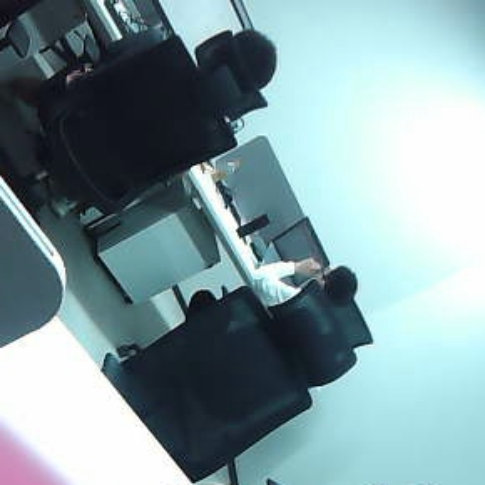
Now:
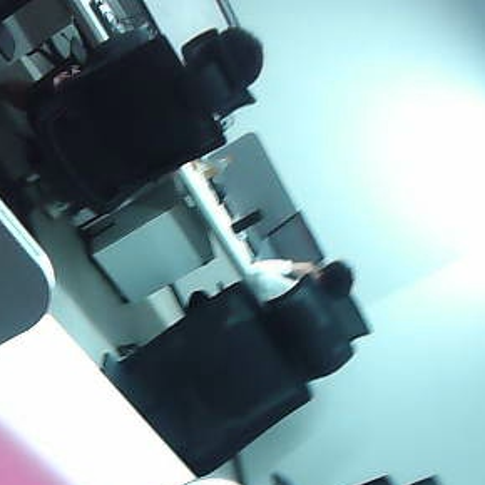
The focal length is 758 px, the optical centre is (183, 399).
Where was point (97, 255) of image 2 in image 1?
[103, 254]
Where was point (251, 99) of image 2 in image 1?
[263, 102]
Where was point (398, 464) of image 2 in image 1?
[392, 476]
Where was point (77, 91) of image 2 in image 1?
[90, 89]
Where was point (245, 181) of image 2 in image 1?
[253, 185]
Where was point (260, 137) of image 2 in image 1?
[270, 141]
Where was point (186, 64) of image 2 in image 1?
[199, 65]
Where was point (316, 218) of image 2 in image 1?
[322, 224]
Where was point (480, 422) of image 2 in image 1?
[480, 433]
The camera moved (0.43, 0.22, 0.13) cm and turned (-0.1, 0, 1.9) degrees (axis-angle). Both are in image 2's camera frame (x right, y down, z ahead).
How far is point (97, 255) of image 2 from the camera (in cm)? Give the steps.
Match in image 1: (103, 254)
Lens distortion: small
With the camera's turn undone = (103, 254) rotated by (0.1, 0, -1.9) degrees = (98, 255)
Shift in x = 98 - 97 = 1 px, too small to triangulate
Depth ≈ 482.6 cm
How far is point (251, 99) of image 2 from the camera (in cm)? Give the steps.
Match in image 1: (263, 102)
Lens distortion: small
With the camera's turn undone = (263, 102) rotated by (0.1, 0, -1.9) degrees = (253, 98)
Shift in x = 253 - 251 = 2 px, too small to triangulate
Depth ≈ 339.3 cm
